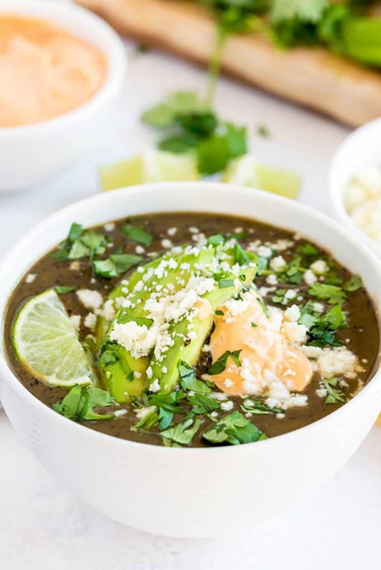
How far would I have to move to get from the fresh cilantro bunch at (196, 131) to the green herb garnish at (232, 431) in a straight line?
Answer:
~321 mm
How far would I have to move to get from the cilantro sprig at (84, 403) to the lime wedge at (148, 170) in a straight line?
Answer:
~216 mm
Which is larger in absolute terms, the green herb garnish at (232, 431) or the lime wedge at (148, 170)?
Answer:
The lime wedge
Figure out whether the avocado slice at (121, 357) or the fresh cilantro bunch at (196, 131) is nearer the camera.
Answer:
The avocado slice
